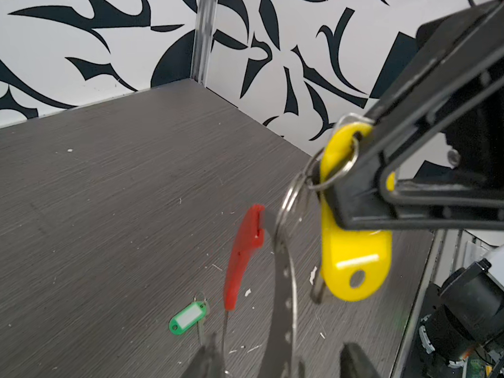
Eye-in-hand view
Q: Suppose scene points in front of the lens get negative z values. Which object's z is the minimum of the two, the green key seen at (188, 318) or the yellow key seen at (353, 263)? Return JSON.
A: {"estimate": "the green key"}
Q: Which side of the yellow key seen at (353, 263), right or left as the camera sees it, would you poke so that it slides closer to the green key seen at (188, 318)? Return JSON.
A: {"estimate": "right"}
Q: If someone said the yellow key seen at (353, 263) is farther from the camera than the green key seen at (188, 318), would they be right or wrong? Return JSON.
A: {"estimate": "wrong"}
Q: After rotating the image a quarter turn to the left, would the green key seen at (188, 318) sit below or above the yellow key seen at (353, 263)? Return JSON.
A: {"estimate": "below"}
